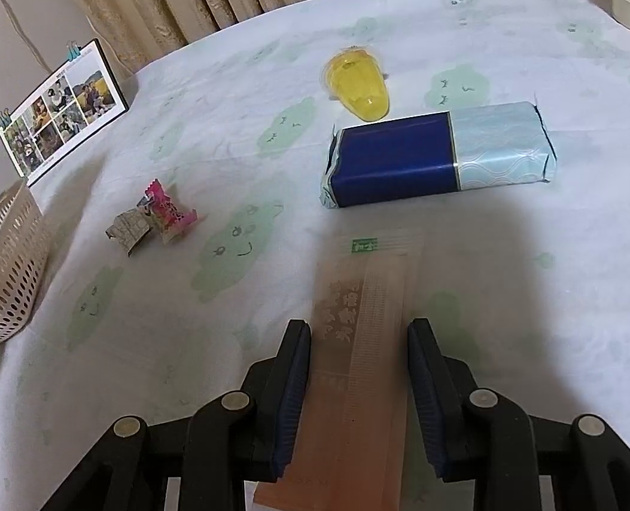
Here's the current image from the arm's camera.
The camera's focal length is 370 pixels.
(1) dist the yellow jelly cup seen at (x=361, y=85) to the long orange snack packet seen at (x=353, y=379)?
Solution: 7.2 inches
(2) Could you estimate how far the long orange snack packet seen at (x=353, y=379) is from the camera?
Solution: 4.6 inches
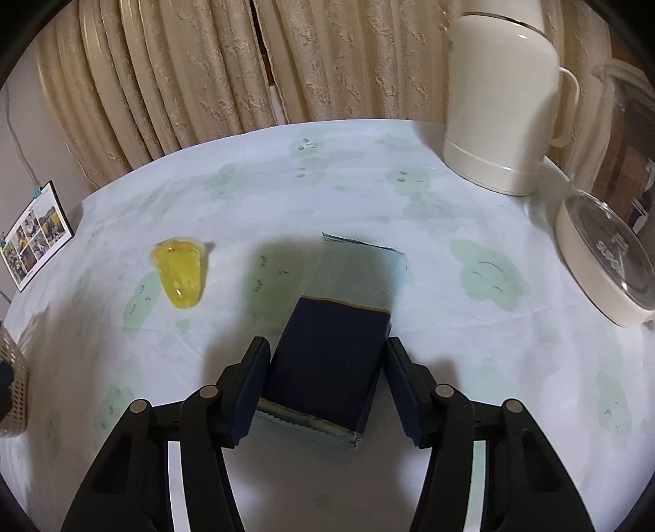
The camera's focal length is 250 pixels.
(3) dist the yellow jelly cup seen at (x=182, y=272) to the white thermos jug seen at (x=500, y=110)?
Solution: 11.6 inches
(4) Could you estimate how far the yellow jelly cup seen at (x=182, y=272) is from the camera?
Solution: 6.2 inches
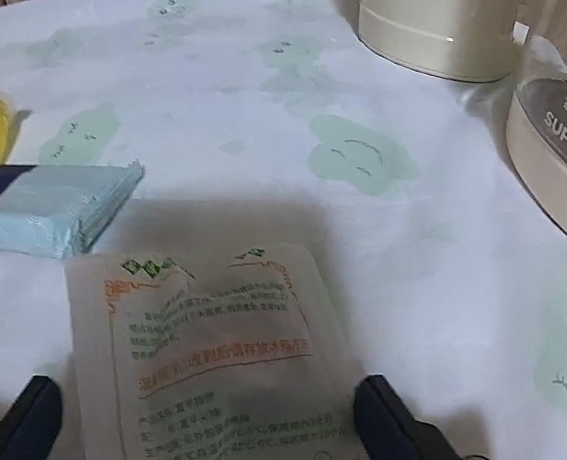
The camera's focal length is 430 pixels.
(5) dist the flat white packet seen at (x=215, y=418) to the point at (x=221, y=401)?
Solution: 0.2 inches
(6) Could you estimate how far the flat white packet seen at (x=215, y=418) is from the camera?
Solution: 4.0 inches
